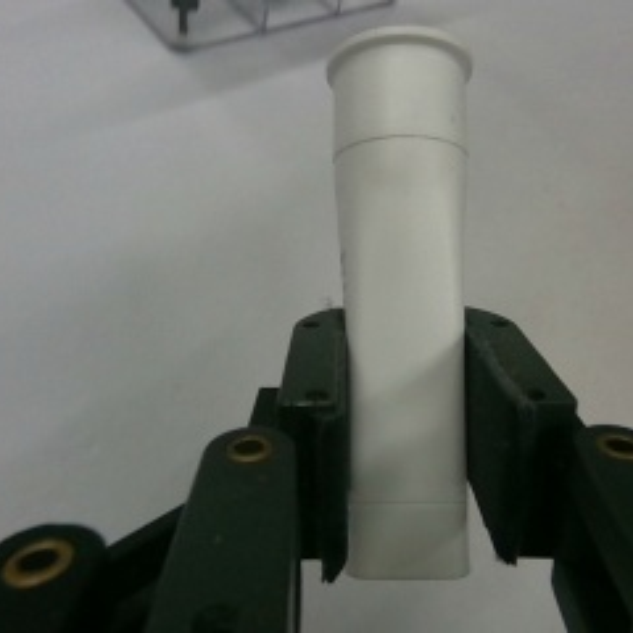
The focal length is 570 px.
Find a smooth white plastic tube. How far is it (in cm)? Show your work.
Location: (402, 265)
Opposite edges: (344, 303), (462, 303)
Size in pixels = 462 - 344 = 118 px
Physical size ≈ 1.8 cm
Depth = focal length * physical size / size in pixels = 570 * 1.8 / 118 = 8.7 cm
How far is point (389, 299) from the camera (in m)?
0.082
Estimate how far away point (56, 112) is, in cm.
20.1
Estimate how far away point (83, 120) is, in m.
0.202
